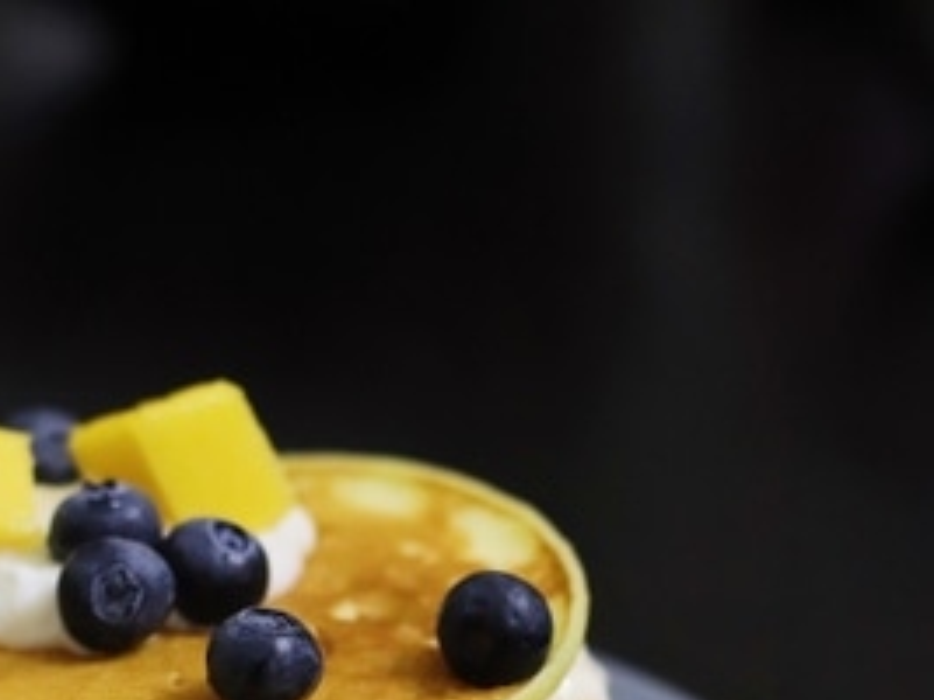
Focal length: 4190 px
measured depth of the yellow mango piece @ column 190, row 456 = 20.6 in.
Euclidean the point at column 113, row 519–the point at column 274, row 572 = 1.0 in.
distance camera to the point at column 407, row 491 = 21.7 in.
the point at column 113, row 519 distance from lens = 19.9 in.
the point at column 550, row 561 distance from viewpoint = 20.6 in.
